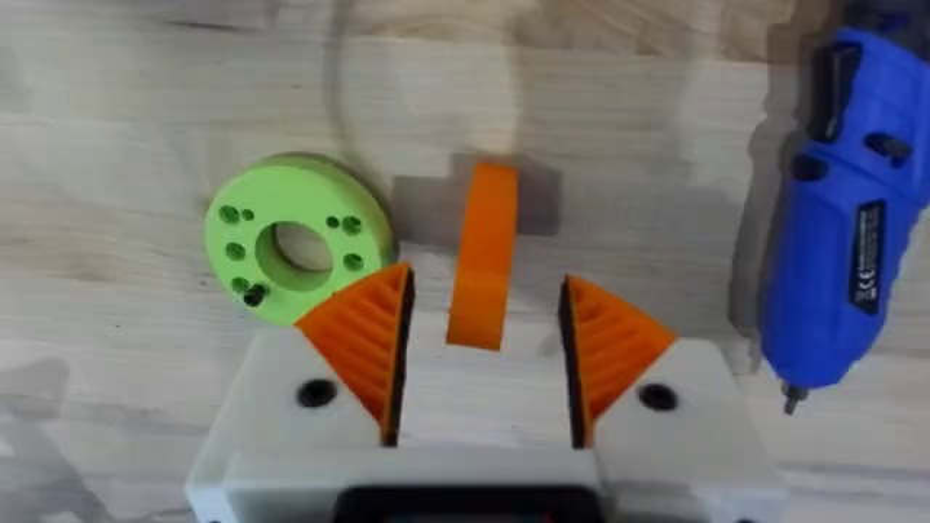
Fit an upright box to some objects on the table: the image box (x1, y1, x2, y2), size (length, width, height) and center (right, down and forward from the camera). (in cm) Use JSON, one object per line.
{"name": "orange plastic block", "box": [446, 163, 517, 350], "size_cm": [4.2, 1.9, 8.8], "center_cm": [0.9, -1.0, 21.5]}
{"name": "green plastic ring", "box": [205, 154, 394, 325], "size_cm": [8.8, 7.0, 2.4], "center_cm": [-8.2, -1.4, 25.8]}

